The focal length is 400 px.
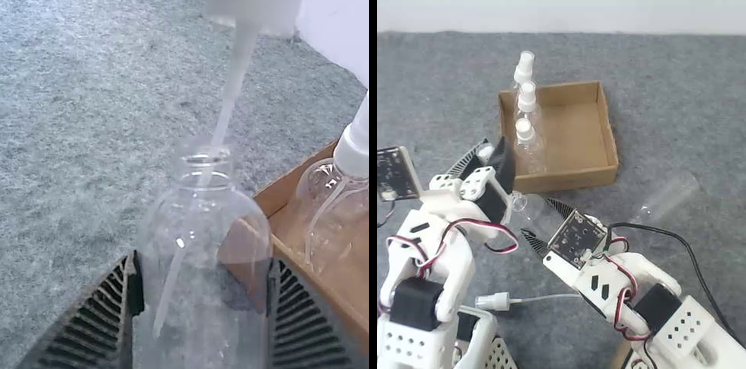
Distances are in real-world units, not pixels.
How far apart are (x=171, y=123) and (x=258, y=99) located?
102 mm

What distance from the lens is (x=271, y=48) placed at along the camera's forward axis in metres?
0.47

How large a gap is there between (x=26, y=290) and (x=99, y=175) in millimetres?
96

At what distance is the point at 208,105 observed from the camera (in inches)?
14.74

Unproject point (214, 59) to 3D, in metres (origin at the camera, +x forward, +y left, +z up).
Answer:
(0.427, -0.032, 0.133)

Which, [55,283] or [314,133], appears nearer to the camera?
[55,283]

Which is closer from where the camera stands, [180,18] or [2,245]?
[2,245]

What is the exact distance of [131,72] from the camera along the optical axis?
1.270ft

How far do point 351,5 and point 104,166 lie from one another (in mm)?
330

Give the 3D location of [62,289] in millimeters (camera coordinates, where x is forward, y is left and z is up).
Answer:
(237, 70, -61)

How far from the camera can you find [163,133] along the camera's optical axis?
1.110 feet

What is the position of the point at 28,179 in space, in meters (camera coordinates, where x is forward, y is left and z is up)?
(0.285, 0.107, 0.003)

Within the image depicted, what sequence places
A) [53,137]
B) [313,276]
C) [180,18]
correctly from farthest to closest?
1. [180,18]
2. [53,137]
3. [313,276]

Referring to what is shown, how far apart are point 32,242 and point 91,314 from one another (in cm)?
17.0

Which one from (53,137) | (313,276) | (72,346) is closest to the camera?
(72,346)

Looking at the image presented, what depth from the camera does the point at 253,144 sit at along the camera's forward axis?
1.153 ft

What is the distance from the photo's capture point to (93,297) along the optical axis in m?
0.10

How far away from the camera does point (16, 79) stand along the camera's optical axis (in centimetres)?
35.4

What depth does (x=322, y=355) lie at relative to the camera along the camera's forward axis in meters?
0.08

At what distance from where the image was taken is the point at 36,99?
342 mm

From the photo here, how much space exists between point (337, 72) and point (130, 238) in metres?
0.33

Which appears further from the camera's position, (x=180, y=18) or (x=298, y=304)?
(x=180, y=18)

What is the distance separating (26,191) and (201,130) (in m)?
0.15
